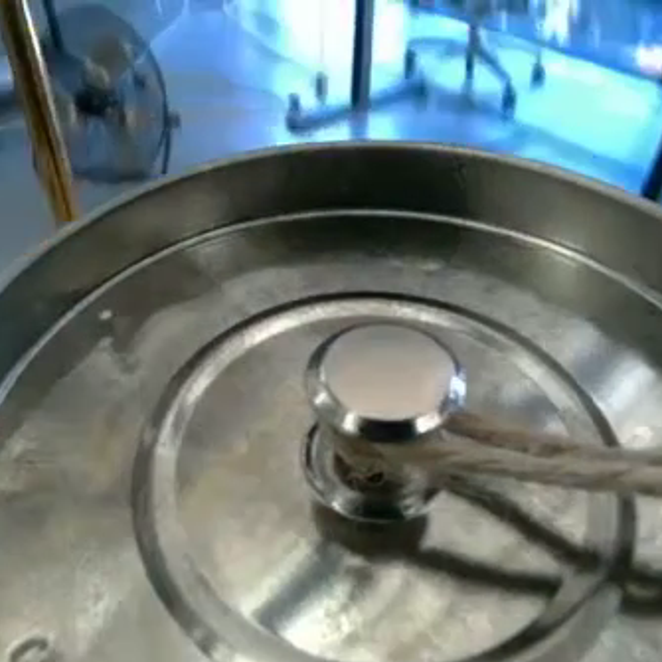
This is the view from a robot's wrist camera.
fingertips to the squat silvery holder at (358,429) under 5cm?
Yep
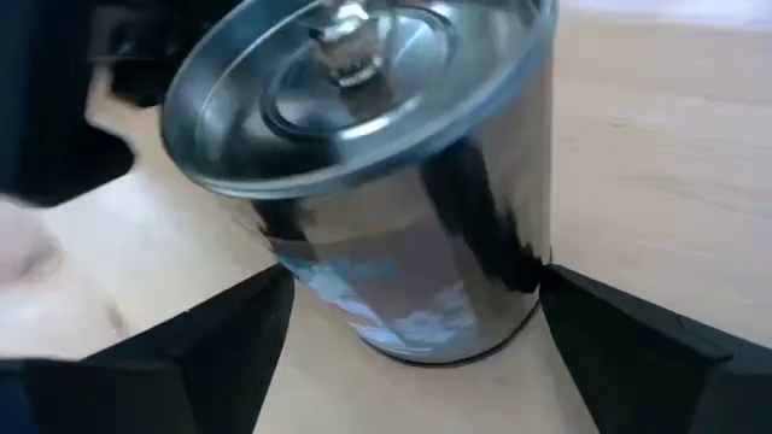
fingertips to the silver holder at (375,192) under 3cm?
Nope
